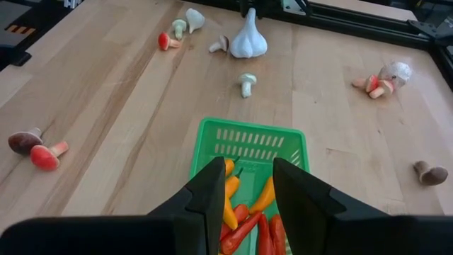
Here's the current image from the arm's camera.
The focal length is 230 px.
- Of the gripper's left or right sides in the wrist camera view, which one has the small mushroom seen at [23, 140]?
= left
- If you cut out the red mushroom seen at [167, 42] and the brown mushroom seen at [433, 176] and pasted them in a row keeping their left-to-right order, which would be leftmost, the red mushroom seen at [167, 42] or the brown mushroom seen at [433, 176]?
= the red mushroom
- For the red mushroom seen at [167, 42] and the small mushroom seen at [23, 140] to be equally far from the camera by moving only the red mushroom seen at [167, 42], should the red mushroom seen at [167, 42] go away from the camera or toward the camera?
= toward the camera
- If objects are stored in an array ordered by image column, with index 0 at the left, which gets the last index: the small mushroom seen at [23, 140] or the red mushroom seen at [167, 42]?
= the red mushroom
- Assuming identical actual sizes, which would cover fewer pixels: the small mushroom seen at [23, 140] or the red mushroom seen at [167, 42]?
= the red mushroom
